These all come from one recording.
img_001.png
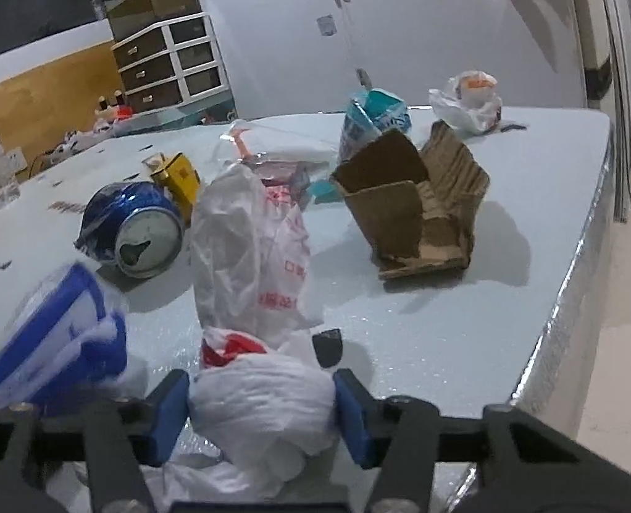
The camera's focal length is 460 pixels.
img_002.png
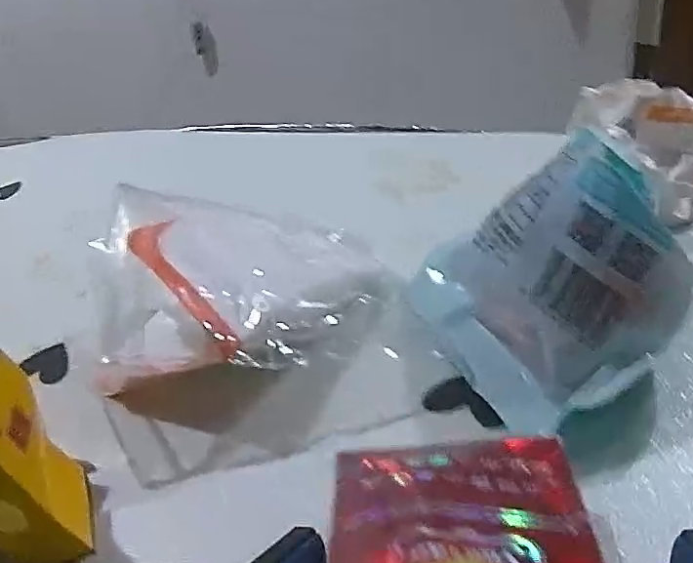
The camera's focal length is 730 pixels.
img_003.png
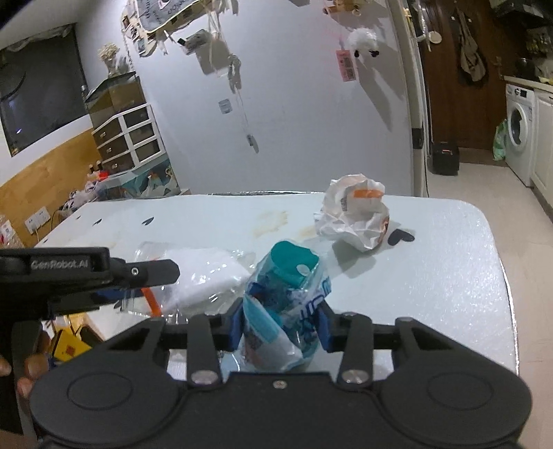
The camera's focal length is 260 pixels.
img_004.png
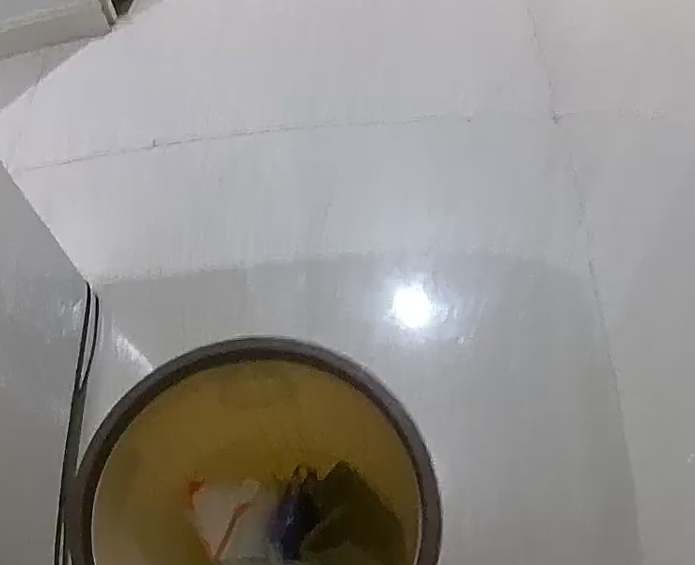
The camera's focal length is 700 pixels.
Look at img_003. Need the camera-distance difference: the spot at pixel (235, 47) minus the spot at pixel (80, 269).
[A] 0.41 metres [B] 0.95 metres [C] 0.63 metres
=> [C] 0.63 metres
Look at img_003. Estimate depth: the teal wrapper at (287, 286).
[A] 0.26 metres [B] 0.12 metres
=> [B] 0.12 metres
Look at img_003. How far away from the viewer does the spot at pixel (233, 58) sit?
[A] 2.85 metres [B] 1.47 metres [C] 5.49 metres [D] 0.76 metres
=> [D] 0.76 metres
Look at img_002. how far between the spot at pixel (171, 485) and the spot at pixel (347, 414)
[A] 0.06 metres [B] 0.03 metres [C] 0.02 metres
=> [A] 0.06 metres
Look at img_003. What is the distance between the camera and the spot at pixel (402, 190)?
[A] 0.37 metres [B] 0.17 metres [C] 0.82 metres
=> [C] 0.82 metres
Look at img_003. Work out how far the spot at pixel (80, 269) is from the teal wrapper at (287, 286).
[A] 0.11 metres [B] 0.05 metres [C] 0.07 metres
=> [A] 0.11 metres
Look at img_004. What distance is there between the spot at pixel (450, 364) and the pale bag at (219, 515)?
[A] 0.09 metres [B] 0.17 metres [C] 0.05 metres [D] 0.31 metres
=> [D] 0.31 metres
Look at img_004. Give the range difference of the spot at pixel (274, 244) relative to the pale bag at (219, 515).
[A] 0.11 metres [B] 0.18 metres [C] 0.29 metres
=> [C] 0.29 metres
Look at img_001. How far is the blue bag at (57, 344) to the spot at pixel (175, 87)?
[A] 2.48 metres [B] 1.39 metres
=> [B] 1.39 metres
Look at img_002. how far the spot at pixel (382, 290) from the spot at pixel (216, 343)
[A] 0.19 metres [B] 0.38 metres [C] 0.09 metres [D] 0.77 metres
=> [C] 0.09 metres
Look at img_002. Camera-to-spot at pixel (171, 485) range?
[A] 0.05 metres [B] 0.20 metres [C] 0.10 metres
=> [B] 0.20 metres
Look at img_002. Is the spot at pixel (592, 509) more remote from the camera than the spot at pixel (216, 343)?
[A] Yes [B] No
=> [B] No
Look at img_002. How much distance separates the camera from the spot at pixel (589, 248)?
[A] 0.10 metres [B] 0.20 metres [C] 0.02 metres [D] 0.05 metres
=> [B] 0.20 metres
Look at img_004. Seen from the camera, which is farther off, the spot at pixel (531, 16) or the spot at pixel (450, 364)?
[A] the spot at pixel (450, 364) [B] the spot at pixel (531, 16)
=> [B] the spot at pixel (531, 16)
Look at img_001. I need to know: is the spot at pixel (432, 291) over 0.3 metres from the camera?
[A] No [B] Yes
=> [A] No
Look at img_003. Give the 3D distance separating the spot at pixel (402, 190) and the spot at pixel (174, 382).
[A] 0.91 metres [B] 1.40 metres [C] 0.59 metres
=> [A] 0.91 metres
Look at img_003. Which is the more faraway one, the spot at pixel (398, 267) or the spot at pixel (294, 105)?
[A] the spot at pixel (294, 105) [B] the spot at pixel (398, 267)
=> [A] the spot at pixel (294, 105)
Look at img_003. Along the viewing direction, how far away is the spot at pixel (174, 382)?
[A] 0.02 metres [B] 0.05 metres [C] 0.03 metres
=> [B] 0.05 metres
